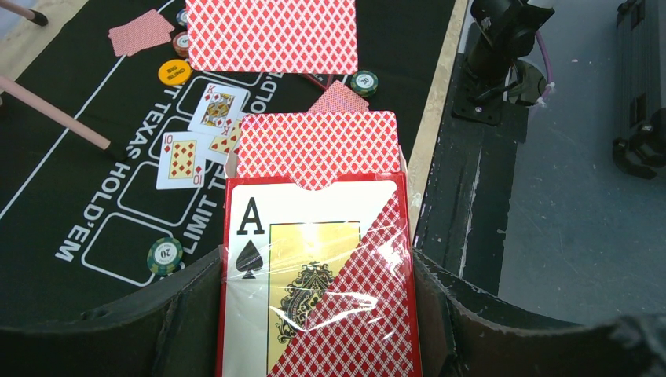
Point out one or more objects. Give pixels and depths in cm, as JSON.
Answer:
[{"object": "green chip", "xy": [165, 256], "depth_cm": 40.0}, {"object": "mat", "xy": [400, 38], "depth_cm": 56.3}, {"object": "card box", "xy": [313, 267], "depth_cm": 10.9}, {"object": "deck", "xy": [318, 149], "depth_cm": 12.5}]

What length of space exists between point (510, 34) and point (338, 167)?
16.35 inches

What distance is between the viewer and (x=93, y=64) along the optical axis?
20.48 inches

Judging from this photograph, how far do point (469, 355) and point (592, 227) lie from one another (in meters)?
0.480

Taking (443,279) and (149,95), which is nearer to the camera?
(443,279)

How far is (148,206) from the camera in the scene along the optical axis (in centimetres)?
43.6

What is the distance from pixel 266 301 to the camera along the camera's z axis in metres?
0.106

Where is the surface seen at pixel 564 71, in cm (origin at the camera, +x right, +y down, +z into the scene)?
(36.7, -19.6, 54.2)

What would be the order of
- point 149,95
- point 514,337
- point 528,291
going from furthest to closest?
point 149,95 > point 528,291 > point 514,337

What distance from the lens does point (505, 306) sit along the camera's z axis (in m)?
0.081

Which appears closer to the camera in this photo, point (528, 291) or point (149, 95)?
point (528, 291)

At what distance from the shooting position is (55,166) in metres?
0.452

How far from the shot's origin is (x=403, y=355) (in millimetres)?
102

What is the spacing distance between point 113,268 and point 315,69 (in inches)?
16.12

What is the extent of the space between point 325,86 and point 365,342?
1.517 feet

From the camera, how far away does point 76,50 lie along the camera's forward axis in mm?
529

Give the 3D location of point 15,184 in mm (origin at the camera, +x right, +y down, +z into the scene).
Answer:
(-426, -10, 440)

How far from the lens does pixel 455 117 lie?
504mm
